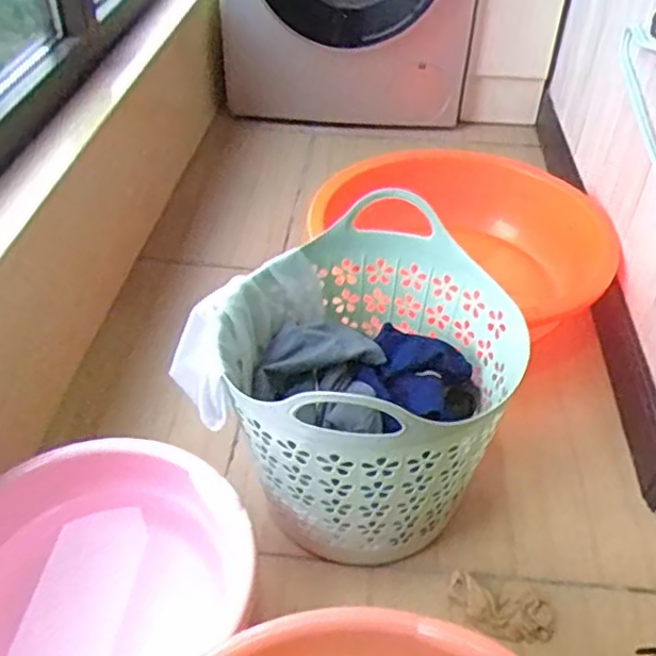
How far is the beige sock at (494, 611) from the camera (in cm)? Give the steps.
Opposite edges: (447, 595), (554, 625)
True size ~ 13.2 cm
Size in pixels = sqrt((554 - 447)**2 + (625 - 595)**2) = 111 px
Focal length ~ 700 px
Distance = focal length * true size / size in pixels = 700 * 13.2 / 111 = 83.2 cm
